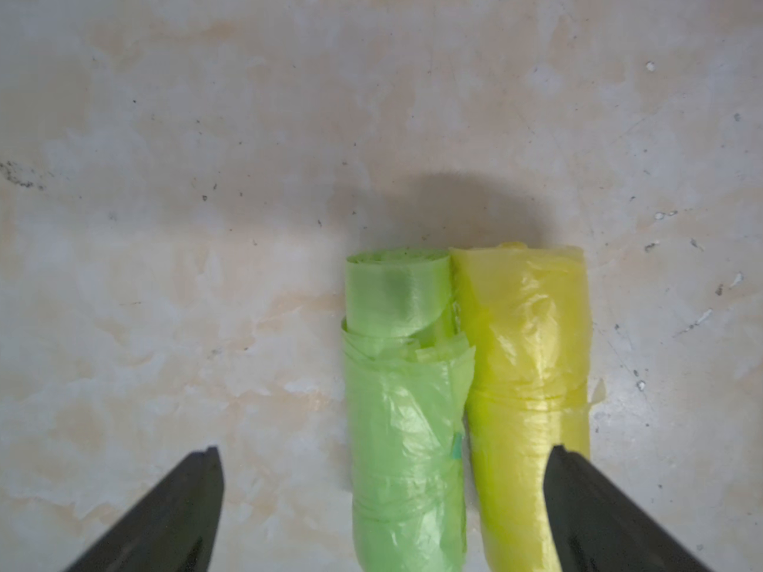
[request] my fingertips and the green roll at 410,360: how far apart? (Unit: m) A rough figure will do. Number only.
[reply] 0.06
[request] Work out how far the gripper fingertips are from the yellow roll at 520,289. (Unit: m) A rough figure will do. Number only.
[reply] 0.08
